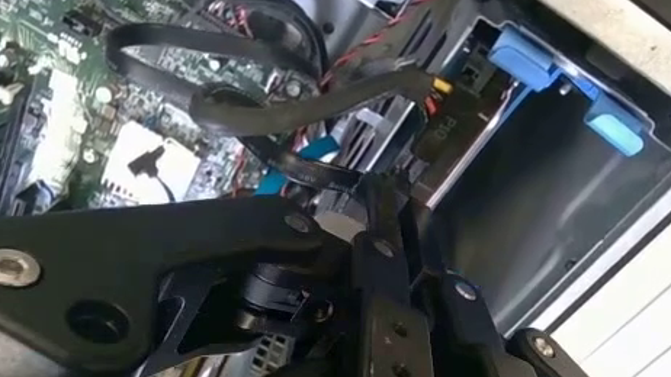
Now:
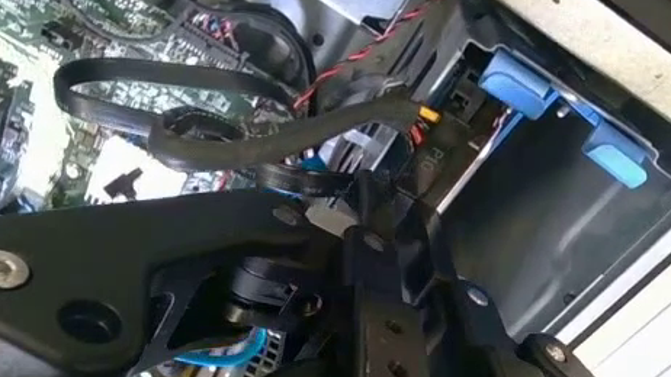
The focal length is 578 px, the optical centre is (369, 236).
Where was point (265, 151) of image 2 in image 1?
[295, 117]
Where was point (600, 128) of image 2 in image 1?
[600, 100]
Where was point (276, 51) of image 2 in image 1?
[288, 38]
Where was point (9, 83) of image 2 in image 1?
[29, 70]
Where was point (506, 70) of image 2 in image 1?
[513, 45]
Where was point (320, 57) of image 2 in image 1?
[330, 44]
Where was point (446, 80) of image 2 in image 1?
[458, 54]
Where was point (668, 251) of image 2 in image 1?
[664, 215]
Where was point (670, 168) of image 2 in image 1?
[666, 140]
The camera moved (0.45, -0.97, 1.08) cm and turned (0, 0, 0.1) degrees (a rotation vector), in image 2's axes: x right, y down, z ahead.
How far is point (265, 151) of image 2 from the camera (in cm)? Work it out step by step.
Match in image 1: (295, 117)
Lens distortion: small
Corrected for the turn = (295, 117) rotated by (0, 0, -0.1) degrees = (295, 117)
Disparity in y = 117 - 151 = -34 px
Pixels from centre = 117 - 236 = -119 px
Depth = (focal length · move down - pixels from centre · move ahead) / disparity = (578 · (-0.97) - (-119) · 1.08) / (-34) = (-560.66 - (-128.52)) / (-34) = -432.14 / (-34) = 12.7 cm
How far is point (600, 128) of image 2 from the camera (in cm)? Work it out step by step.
Match in image 1: (600, 100)
Lens distortion: small
Corrected for the turn = (600, 100) rotated by (0, 0, -0.1) degrees = (600, 100)
Disparity in y = 100 - 128 = -28 px
Pixels from centre = 100 - 236 = -136 px
Depth = (focal length · move down - pixels from centre · move ahead) / disparity = (578 · (-0.97) - (-136) · 1.08) / (-28) = (-560.66 - (-146.88)) / (-28) = -413.78 / (-28) = 14.8 cm
